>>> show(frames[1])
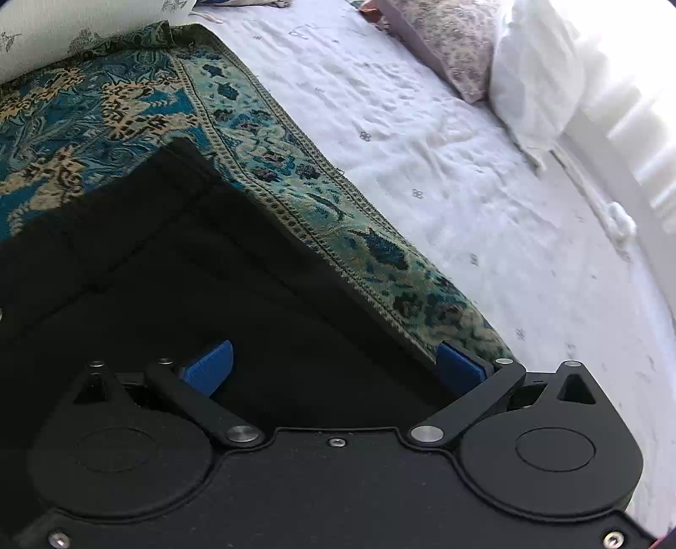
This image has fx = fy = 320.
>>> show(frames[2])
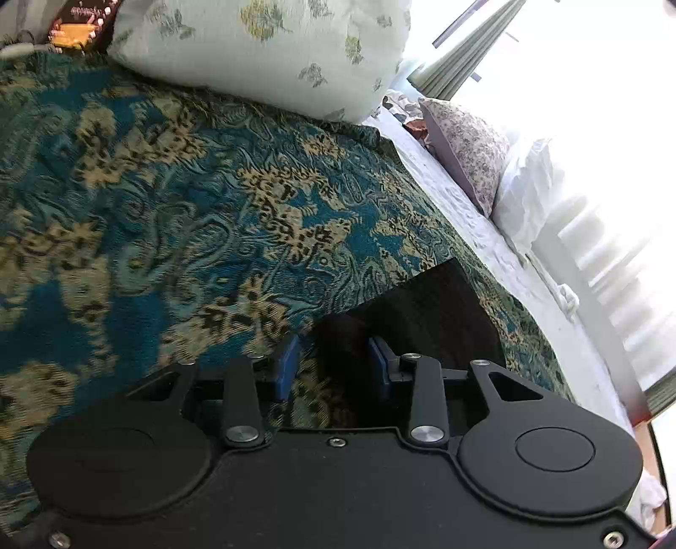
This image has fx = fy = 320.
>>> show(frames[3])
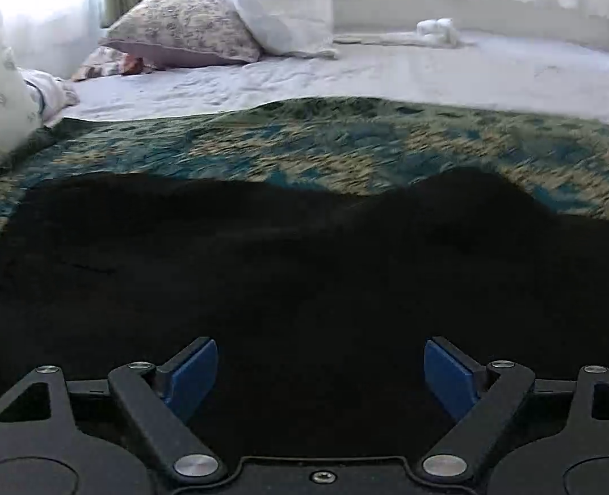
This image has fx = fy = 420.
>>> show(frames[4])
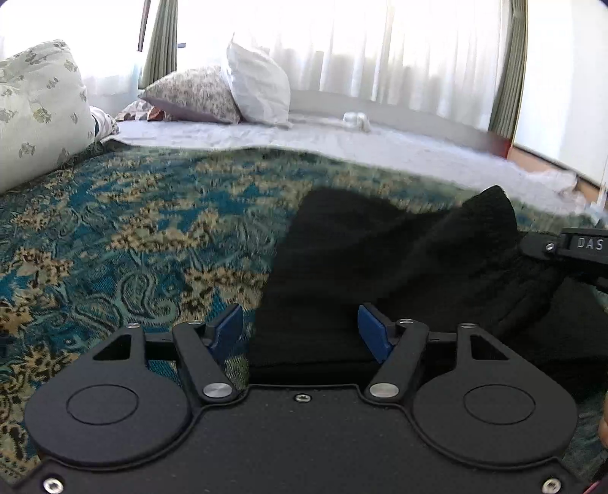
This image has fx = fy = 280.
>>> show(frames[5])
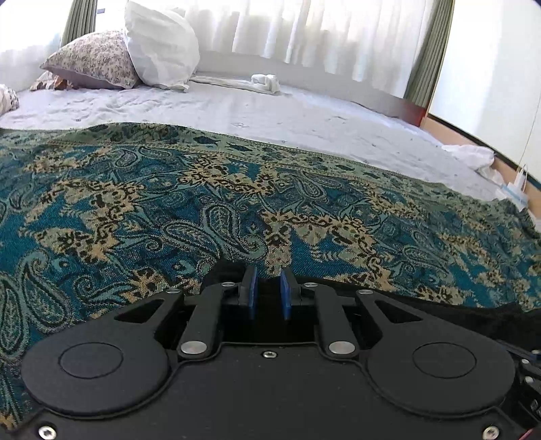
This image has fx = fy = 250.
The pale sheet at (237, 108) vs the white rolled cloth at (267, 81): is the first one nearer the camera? yes
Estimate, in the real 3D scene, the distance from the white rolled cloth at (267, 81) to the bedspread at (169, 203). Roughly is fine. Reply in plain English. approx 36 in
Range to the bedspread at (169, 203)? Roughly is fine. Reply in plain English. Around 9 in.
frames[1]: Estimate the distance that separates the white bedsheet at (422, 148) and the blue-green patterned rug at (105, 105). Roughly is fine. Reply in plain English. My estimate is 13 in.
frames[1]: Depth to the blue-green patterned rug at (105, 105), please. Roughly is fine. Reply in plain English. Estimated at 8 in.
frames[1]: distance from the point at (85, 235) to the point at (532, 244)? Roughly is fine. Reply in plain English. Straight line: 17 in.
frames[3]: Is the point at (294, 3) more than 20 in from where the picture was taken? yes
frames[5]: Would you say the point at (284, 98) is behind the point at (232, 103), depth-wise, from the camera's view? yes
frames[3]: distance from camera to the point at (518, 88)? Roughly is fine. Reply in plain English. Its depth is about 25 in.
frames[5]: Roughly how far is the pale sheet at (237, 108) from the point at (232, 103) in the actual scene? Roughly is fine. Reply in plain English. Just about 2 in.
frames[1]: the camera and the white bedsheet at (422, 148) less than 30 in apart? yes
